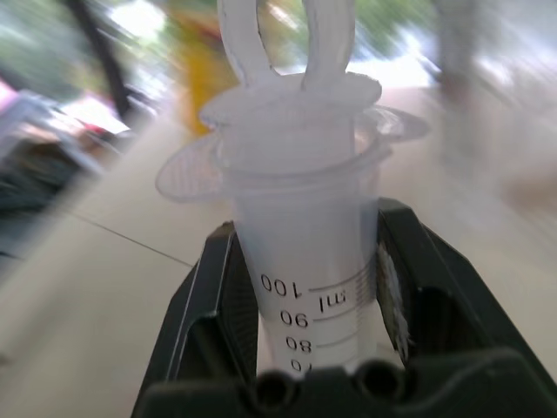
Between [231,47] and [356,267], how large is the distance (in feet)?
0.178

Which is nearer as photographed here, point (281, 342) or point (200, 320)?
point (200, 320)

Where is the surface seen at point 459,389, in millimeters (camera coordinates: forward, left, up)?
(53, -29, -28)

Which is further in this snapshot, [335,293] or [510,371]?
[335,293]

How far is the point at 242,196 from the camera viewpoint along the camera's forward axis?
0.069 meters

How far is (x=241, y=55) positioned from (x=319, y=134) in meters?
0.024

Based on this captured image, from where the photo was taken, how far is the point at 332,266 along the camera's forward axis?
74 millimetres

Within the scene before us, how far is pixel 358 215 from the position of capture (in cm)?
7.1

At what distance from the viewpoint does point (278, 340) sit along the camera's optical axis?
0.088 metres

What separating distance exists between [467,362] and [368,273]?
28mm

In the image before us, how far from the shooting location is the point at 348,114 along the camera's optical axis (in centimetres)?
6.4

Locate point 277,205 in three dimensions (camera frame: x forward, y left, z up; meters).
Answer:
(0.068, 0.000, 0.000)

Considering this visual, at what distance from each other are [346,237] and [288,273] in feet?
0.048

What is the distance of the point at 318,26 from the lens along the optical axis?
0.197 feet

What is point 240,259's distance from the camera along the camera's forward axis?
0.079 metres

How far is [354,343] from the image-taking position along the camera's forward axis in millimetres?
88

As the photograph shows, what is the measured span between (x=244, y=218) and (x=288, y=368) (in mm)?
47

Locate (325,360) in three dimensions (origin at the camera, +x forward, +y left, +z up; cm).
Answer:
(8.8, -1.3, -3.9)

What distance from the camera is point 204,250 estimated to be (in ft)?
0.246

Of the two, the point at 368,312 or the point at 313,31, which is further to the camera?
the point at 368,312

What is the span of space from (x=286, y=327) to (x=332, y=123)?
0.050m
